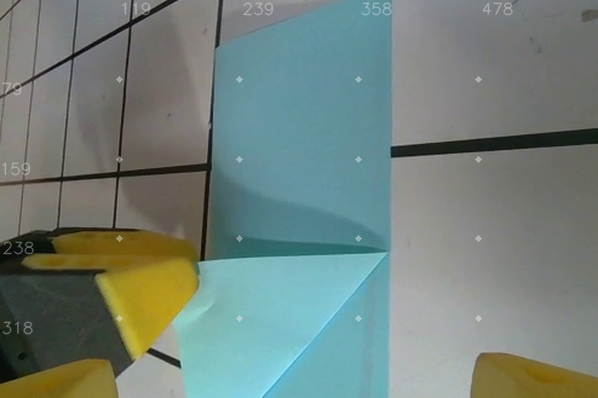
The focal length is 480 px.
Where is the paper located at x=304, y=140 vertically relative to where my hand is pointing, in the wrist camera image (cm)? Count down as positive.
-1.0

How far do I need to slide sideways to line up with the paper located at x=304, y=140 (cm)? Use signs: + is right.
+0.7

